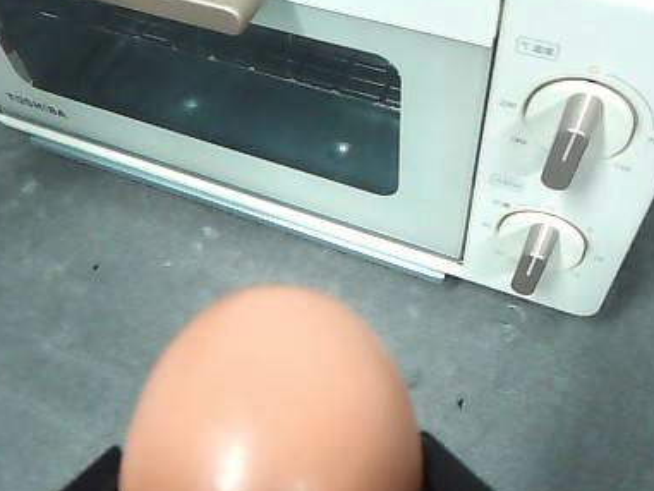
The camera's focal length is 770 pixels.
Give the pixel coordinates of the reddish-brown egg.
(270, 488)
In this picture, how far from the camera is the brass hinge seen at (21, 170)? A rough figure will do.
no brass hinge in this image
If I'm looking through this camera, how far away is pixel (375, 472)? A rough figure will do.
approx. 10 cm
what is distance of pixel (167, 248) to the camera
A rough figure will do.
approx. 44 cm
